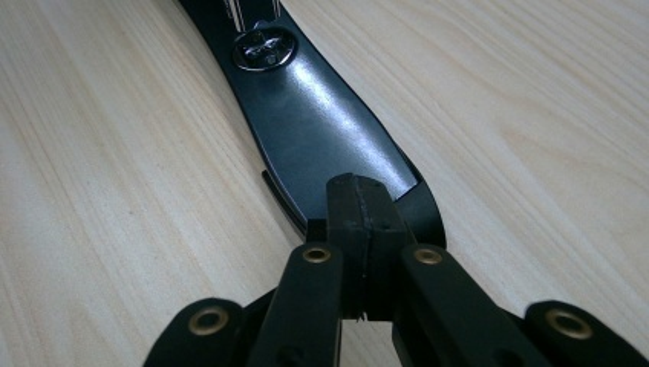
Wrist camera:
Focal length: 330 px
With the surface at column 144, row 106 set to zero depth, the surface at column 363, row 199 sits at -6 cm.
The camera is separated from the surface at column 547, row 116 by 15 cm.
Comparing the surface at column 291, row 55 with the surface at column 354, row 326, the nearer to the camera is the surface at column 354, row 326.
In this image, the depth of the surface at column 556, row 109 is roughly 15 cm.
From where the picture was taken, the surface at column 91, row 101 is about 15 cm away.
